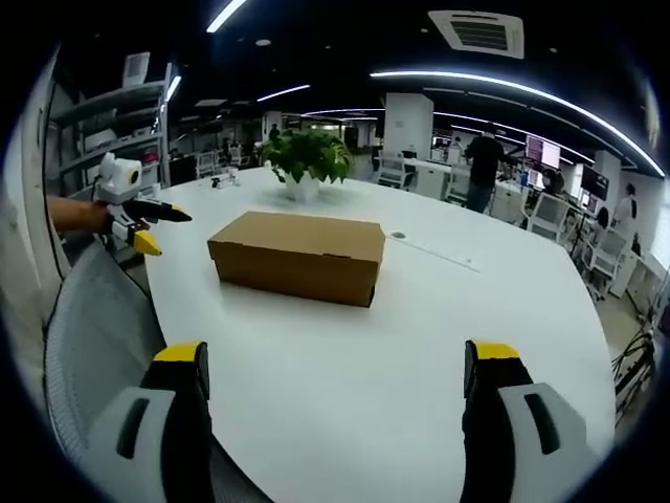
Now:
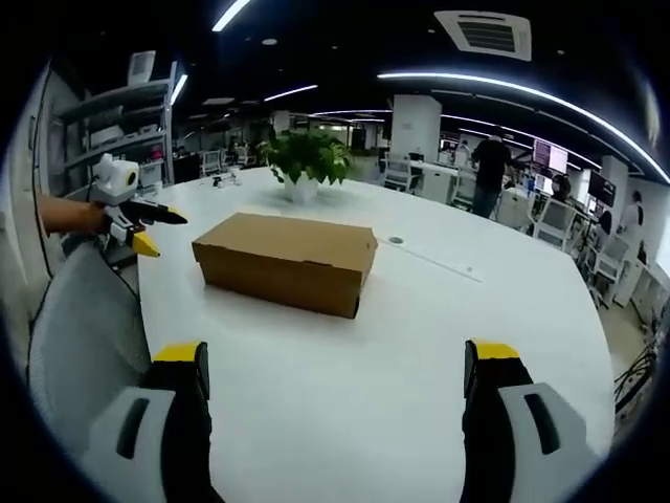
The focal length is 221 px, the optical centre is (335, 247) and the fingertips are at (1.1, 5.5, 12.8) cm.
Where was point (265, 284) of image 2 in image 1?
[282, 278]
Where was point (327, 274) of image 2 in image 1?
[345, 266]
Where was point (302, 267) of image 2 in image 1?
[319, 260]
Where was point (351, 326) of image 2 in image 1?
[366, 315]
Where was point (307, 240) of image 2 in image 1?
[321, 235]
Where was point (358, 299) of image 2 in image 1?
[373, 289]
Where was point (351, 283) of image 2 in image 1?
[368, 273]
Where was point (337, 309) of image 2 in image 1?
[355, 299]
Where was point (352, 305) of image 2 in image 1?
[367, 295]
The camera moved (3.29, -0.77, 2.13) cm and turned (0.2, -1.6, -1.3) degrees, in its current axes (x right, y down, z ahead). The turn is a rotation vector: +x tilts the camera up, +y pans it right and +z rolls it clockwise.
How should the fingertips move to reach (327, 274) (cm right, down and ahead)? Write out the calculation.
Match in image 1: (345, 266)
Lens distortion: small
Without the rotation = (345, 266) rotated by (-0.2, 1.6, 1.3) degrees = (351, 267)
Parallax in x = 351 − 327 = 24 px
Pixels from centre = 351 − 335 = 16 px
Depth = (focal length × move right − pixels from centre × move ahead) / parallax = (221 × 3.29 − 16 × 2.13) / 24 = (727.09 − 34.08) / 24 = 693.01 / 24 = 28.9 cm
Right of the camera = (x − centre x) × depth / focal length = (327 − 335) × 28.9 / 221 = -1.0 cm
Down from the camera = (y − centre y) × depth / focal length = (274 − 247) × 28.9 / 221 = 3.5 cm
From the fingertips = (right, down, depth) − fingertips = (-1.0, 3.5, 28.9) − (1.1, 5.5, 12.8) = (-2.1, -2.0, 16.1) cm
If I closed now, would that point be between the fingertips? no
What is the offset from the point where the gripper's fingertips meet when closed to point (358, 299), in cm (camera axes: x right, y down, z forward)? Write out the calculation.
Match in image 1: (373, 289)
Lens distortion: small
Without the rotation = (373, 289) rotated by (-0.2, 1.6, 1.3) degrees = (378, 291)
Parallax in x = 378 − 358 = 20 px
Pixels from centre = 378 − 335 = 43 px
Depth = (focal length × move right − pixels from centre × move ahead) / parallax = (221 × 3.29 − 43 × 2.13) / 20 = (727.09 − 91.59) / 20 = 635.5 / 20 = 31.8 cm
Right of the camera = (x − centre x) × depth / focal length = (358 − 335) × 31.8 / 221 = 3.3 cm
Down from the camera = (y − centre y) × depth / focal length = (299 − 247) × 31.8 / 221 = 7.5 cm
From the fingertips = (right, down, depth) − fingertips = (3.3, 7.5, 31.8) − (1.1, 5.5, 12.8) = (2.2, 2.0, 19.0) cm
If I closed now, would that point be between the fingertips? no
